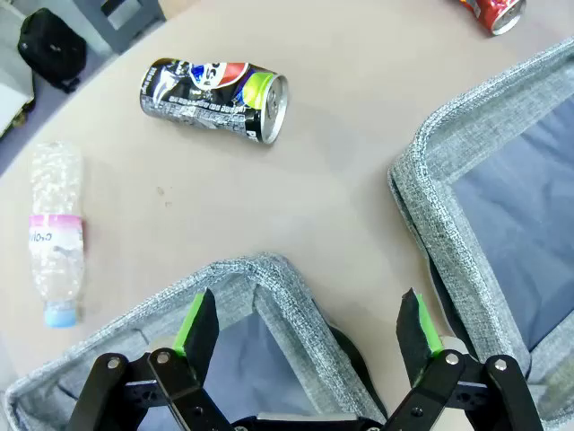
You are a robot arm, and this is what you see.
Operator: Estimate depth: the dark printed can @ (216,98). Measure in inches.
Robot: ~8.4 inches
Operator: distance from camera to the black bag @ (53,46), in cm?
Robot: ~111.3 centimetres
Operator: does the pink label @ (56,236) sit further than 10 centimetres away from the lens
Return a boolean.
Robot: true
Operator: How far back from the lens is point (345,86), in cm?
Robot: ~24.7 centimetres
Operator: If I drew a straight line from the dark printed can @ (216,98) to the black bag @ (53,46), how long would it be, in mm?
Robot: ~1608 millimetres
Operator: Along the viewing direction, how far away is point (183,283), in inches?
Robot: ~6.4 inches
